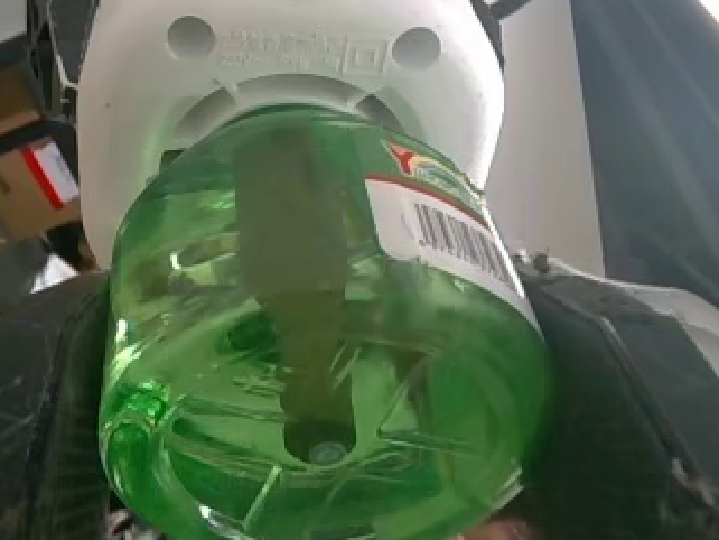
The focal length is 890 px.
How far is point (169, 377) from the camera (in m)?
0.081
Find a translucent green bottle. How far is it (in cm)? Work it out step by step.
Location: (325, 399)
Opposite edges: (112, 322), (546, 357)
Size in pixels = √((546 - 112)² + (357 - 322)²) = 435 px
Real size ≈ 4.0 cm
Depth = focal length · real size / size in pixels = 890 · 4.0 / 435 = 8.2 cm
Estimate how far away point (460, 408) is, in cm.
8.1
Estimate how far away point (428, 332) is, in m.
0.077
